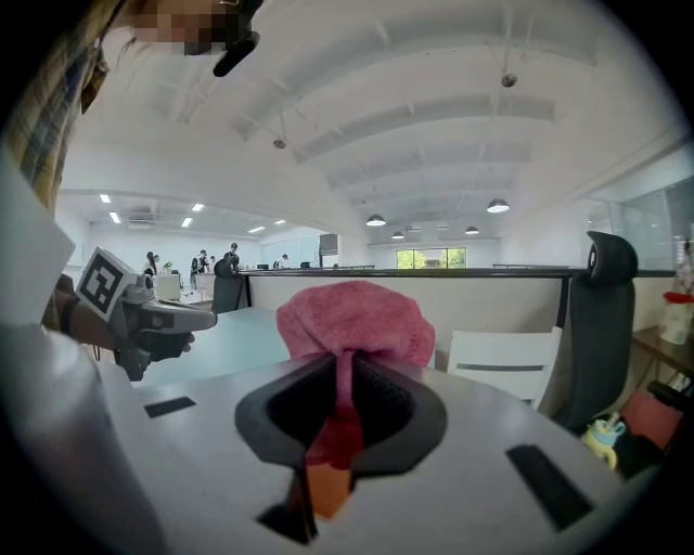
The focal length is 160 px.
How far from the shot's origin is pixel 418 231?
5803mm

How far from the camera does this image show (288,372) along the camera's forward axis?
7.3 centimetres

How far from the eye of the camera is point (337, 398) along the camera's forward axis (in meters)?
0.10

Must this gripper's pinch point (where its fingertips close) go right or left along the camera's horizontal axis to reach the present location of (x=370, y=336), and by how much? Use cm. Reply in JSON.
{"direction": "right", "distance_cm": 2.0}

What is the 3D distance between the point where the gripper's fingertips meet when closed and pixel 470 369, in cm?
53.4

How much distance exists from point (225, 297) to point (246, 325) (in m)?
0.60

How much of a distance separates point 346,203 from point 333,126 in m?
3.12

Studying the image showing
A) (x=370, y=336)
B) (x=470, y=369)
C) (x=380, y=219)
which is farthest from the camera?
(x=380, y=219)

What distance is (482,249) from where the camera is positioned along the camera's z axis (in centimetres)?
480.3

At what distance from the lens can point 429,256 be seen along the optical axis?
218.66 inches

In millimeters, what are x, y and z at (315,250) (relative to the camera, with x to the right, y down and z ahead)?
(-1240, -769, 5803)

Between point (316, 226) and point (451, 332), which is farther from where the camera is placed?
point (316, 226)

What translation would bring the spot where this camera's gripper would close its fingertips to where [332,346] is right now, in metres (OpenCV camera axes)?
(-0.004, -0.005, -0.008)

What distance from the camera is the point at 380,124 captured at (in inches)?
96.26

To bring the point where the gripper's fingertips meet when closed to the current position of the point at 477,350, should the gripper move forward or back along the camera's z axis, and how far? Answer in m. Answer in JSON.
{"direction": "forward", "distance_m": 0.276}

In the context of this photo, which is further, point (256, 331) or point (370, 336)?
point (256, 331)

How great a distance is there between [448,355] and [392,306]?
2.097 ft

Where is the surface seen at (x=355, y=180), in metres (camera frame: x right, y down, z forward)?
(0.179, -2.692, 4.395)

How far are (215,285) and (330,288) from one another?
161.2cm

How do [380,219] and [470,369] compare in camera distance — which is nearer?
[470,369]

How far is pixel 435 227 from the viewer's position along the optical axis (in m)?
5.50

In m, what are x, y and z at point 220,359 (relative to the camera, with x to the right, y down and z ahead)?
(-0.424, 0.289, 0.415)

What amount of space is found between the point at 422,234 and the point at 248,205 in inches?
220.59

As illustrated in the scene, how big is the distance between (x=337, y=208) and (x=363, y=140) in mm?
2656

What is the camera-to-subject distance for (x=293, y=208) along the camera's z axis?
4085 millimetres

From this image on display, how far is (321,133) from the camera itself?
2716 millimetres

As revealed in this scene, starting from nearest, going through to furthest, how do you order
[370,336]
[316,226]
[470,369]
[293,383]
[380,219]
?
[293,383], [370,336], [470,369], [380,219], [316,226]
